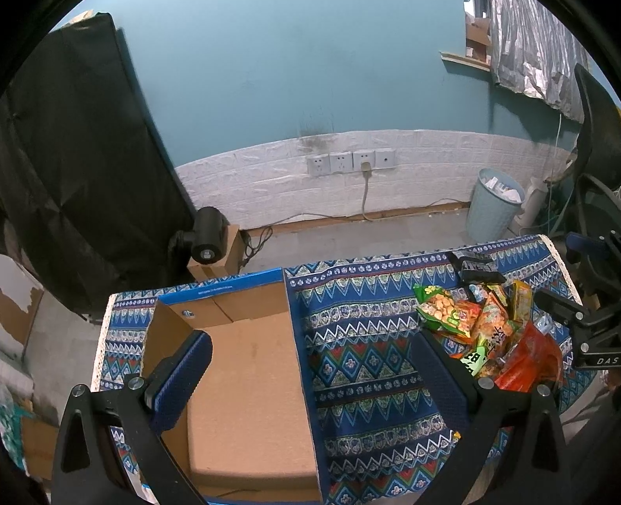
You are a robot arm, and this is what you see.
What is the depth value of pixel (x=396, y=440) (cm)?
Roughly 23.6 centimeters.
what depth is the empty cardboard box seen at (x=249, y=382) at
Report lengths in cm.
Roughly 33.3 centimeters.
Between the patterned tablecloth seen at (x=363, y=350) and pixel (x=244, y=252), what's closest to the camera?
The patterned tablecloth seen at (x=363, y=350).
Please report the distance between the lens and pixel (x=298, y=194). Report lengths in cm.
Roughly 94.5 centimeters.
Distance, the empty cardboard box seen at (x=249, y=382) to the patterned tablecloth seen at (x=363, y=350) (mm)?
Roughly 185 millimeters.
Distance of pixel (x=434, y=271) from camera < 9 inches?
No.
